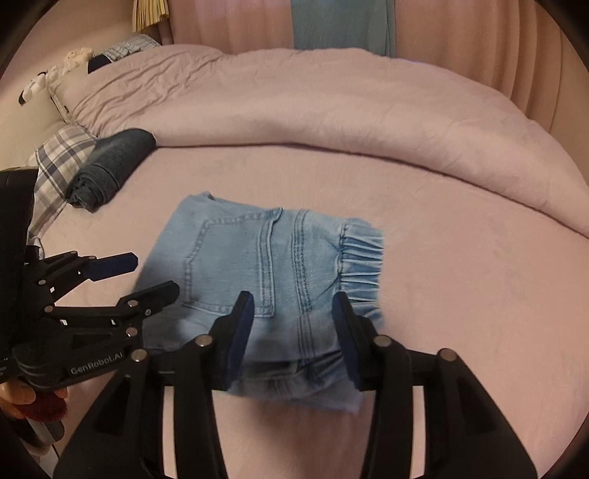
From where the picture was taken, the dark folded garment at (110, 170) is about 32.1 cm away.
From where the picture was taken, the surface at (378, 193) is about 26.8 cm away.
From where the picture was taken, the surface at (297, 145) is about 34.8 cm away.
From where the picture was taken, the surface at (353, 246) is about 16.7 cm away.
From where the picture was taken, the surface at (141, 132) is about 38.9 cm away.
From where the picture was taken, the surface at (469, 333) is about 16.0 cm away.
